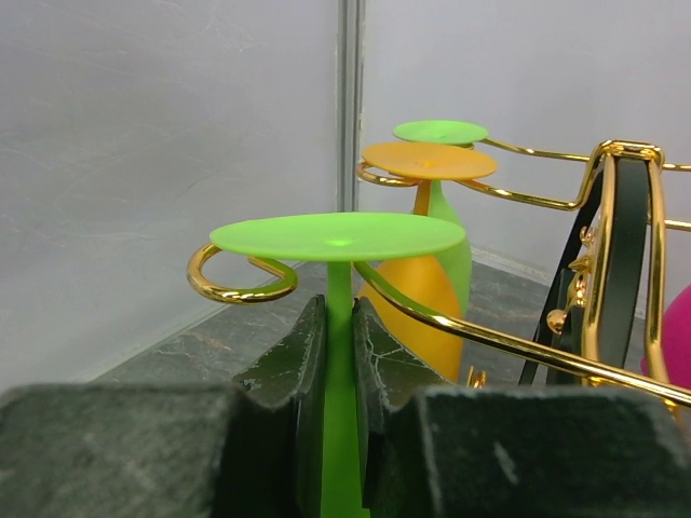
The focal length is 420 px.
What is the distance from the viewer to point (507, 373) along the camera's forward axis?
462mm

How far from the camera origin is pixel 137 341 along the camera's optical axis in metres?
0.55

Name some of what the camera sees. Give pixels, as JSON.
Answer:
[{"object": "glossy gold-wire wine glass rack", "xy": [242, 295]}]

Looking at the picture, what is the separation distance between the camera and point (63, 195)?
1.431ft

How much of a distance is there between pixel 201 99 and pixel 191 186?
109mm

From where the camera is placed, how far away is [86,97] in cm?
42.5

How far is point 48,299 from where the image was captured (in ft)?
1.49

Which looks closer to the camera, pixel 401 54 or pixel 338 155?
pixel 401 54

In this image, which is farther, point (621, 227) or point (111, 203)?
point (111, 203)

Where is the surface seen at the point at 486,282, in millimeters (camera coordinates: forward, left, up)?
(621, -208, -32)

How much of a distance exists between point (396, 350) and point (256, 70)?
1.875 ft

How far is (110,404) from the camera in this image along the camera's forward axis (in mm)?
33

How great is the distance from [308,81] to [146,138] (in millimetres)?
279

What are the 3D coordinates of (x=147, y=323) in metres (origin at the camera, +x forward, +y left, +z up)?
(0.560, 0.264, -0.084)

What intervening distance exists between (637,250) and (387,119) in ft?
2.05

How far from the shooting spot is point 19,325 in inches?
17.35

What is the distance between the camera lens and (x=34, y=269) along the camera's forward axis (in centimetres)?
43.6
